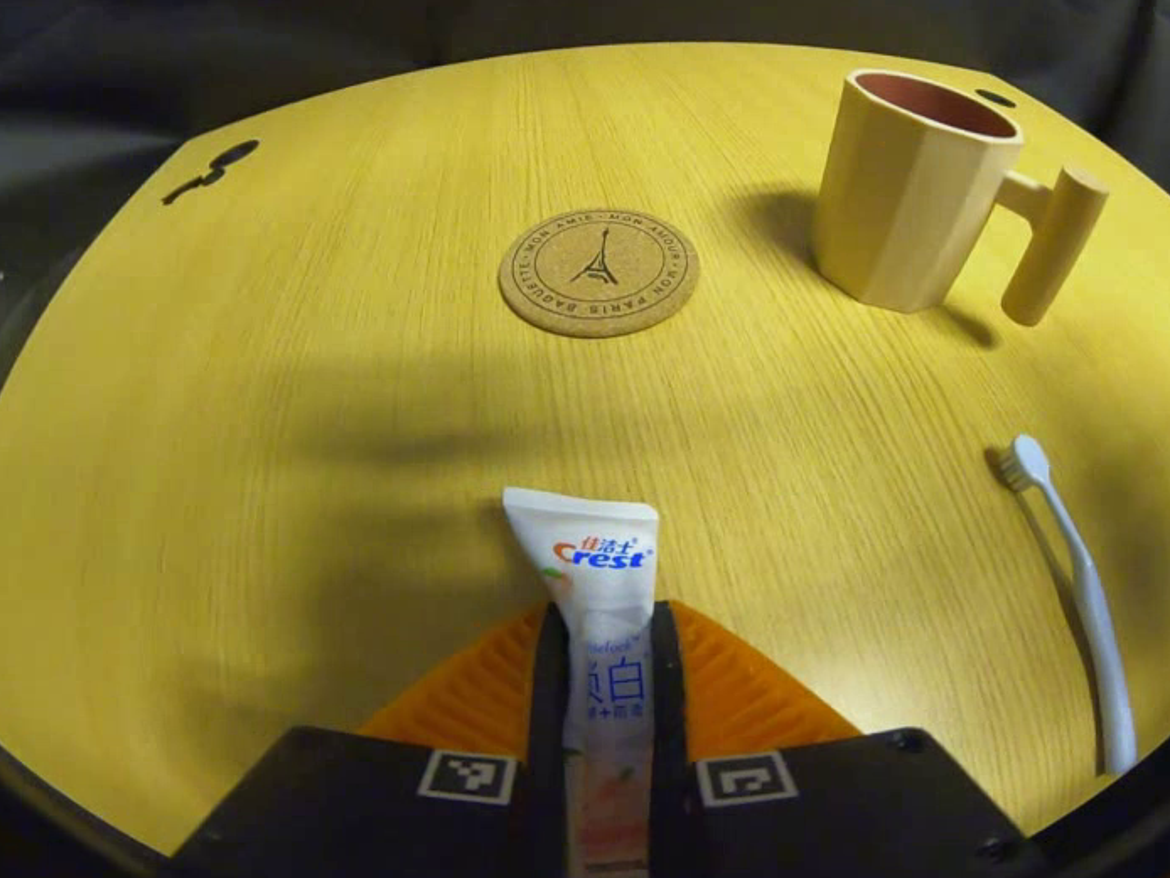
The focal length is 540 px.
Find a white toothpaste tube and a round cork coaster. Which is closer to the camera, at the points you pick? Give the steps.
White toothpaste tube: at (589, 541), depth: about 14.5 cm
Round cork coaster: at (595, 280), depth: about 22.8 cm
Depths: 14.5 < 22.8
Closer: white toothpaste tube
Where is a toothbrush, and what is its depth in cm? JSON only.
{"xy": [1024, 465], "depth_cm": 15.2}
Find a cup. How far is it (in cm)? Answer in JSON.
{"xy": [926, 145], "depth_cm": 14.6}
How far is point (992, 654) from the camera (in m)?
0.12
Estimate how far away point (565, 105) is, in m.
0.36
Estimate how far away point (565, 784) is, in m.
0.07
